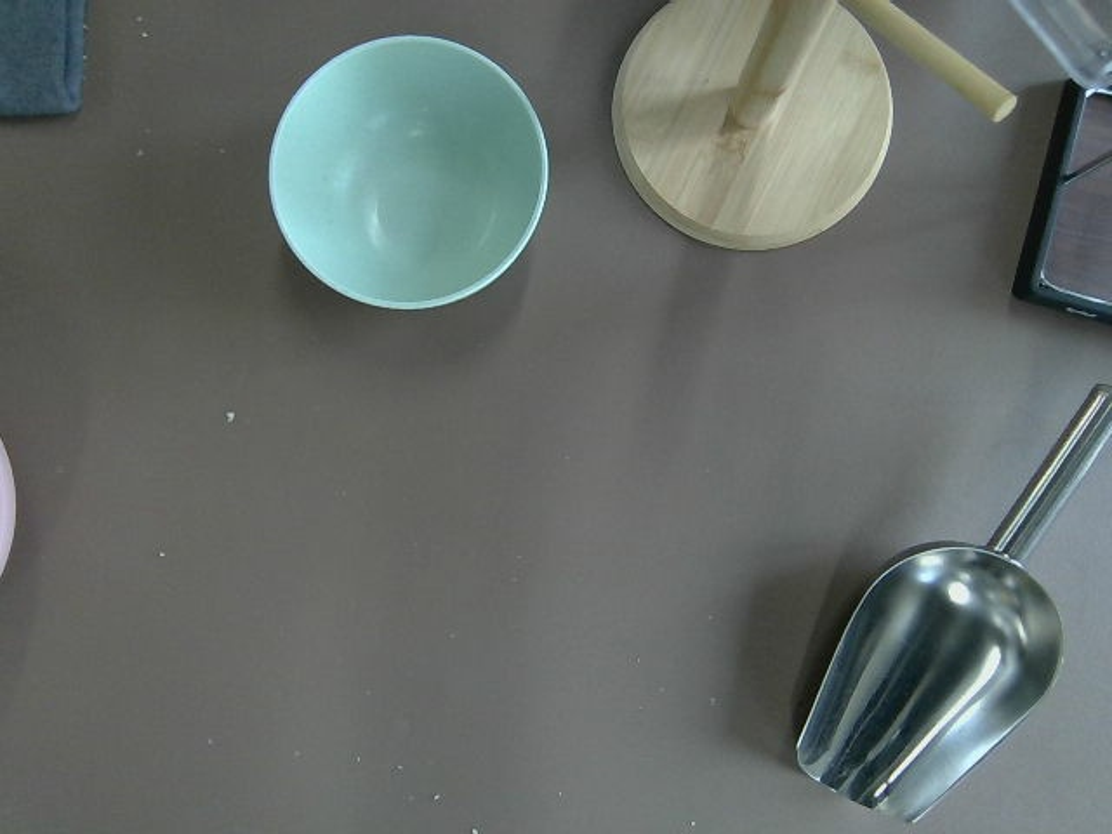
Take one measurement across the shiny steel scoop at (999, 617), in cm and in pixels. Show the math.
Physical span ≈ 8.6 cm
Edges: (921, 546), (1057, 670)
Span in pixels = sqrt((1057 - 921)^2 + (670 - 546)^2) = 184 px
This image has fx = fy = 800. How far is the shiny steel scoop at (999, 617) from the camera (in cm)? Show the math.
Depth = focal length * physical span / span in pixels = 800 * 8.6 / 184 = 37.4 cm
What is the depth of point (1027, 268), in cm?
42.5
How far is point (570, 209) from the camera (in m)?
0.439
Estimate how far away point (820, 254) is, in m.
0.435
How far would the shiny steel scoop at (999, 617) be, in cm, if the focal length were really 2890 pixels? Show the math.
Depth = focal length * physical span / span in pixels = 2890 * 8.6 / 184 = 135.1 cm
